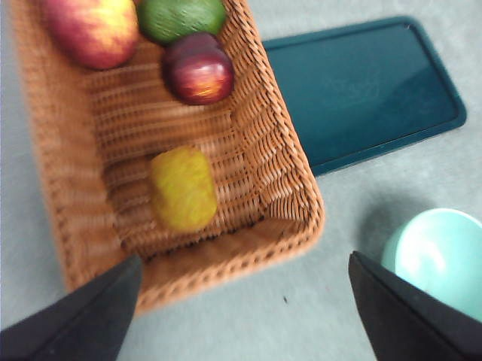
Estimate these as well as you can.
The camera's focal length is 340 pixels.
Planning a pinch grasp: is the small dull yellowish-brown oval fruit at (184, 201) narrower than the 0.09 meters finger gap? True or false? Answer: True.
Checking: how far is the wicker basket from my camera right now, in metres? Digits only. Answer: 0.312
